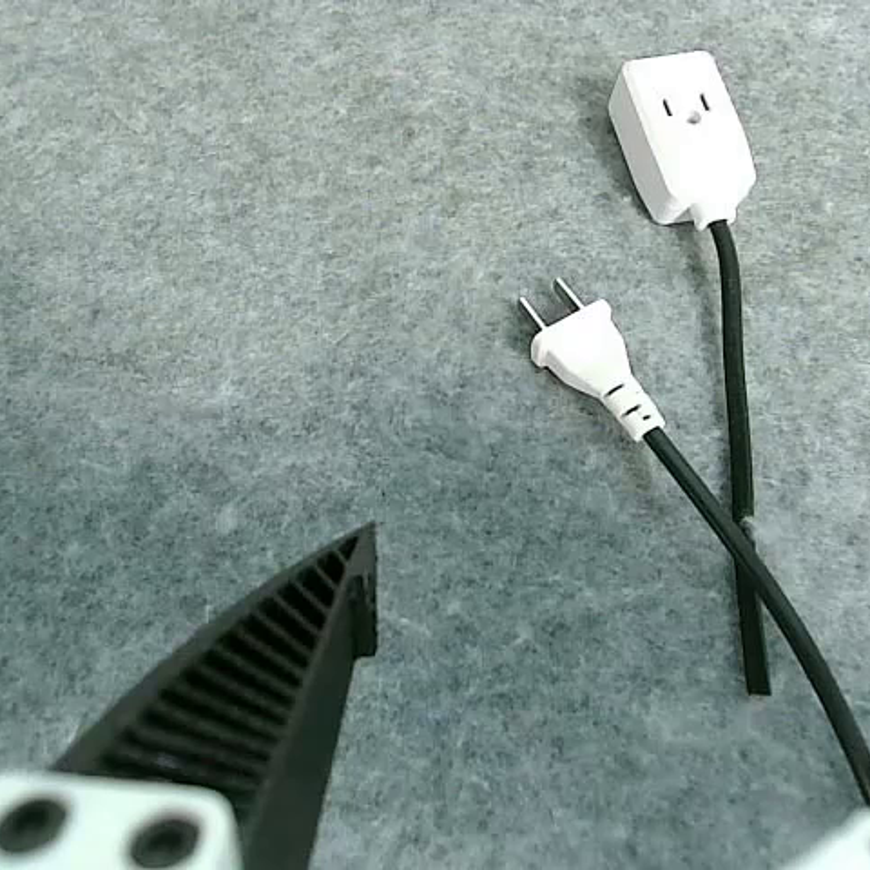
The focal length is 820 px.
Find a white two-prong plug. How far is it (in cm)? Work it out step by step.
Location: (582, 348)
Edge pixels: (559, 378), (626, 346)
Apparent span = √((626 - 559)² + (378 - 346)²) = 74 px
Real span ≈ 1.9 cm
Depth = focal length · real span / apparent span = 820 · 1.9 / 74 = 21.1 cm
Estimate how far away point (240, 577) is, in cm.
20.4
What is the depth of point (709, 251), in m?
0.245
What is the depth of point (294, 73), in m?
0.269
